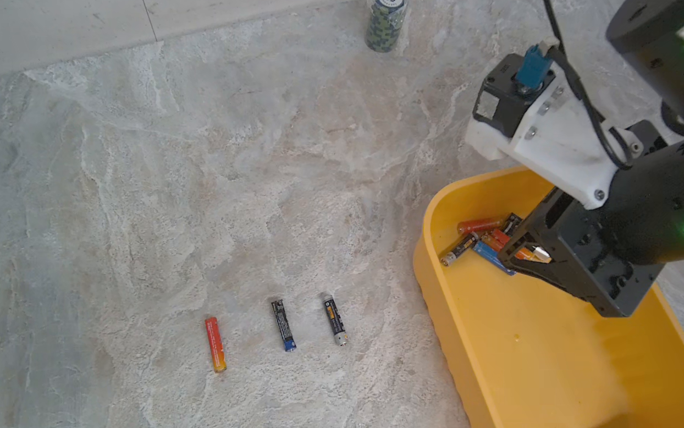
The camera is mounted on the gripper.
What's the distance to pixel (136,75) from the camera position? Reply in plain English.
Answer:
40.1 cm, roughly.
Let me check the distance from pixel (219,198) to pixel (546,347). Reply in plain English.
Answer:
32.0 cm or so.
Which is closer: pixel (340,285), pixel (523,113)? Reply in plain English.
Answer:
pixel (523,113)
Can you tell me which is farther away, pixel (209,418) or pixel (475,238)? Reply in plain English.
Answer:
Pixel (475,238) is farther.
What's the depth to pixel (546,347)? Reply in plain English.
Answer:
32.2 cm from the camera.
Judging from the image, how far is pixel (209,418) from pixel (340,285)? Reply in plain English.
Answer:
Roughly 14.8 cm in a straight line.
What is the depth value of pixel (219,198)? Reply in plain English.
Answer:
About 34.9 cm from the camera.
